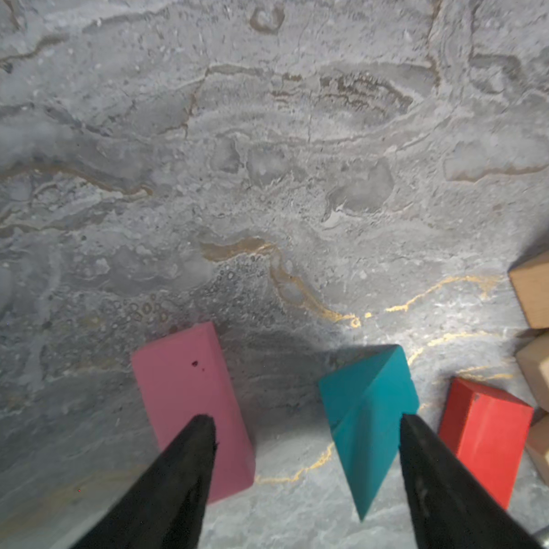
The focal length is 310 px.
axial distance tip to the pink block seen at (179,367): 2.4 cm.
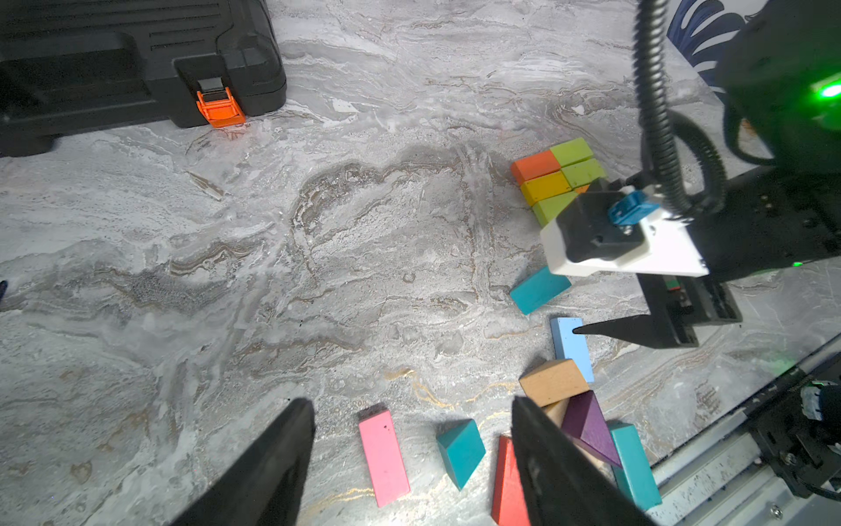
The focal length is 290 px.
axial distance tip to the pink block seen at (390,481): 7.5 cm.
